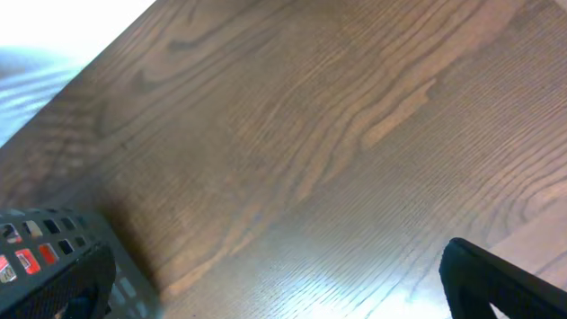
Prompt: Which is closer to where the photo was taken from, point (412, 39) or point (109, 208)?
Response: point (412, 39)

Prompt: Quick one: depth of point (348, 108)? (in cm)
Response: 37.3

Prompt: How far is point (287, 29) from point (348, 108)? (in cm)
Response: 13.4

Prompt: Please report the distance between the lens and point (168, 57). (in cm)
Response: 41.2

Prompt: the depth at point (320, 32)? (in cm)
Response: 38.0

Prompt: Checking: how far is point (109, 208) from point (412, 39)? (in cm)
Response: 47.6

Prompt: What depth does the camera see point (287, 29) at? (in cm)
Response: 38.6

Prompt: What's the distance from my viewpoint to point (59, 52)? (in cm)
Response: 38.6

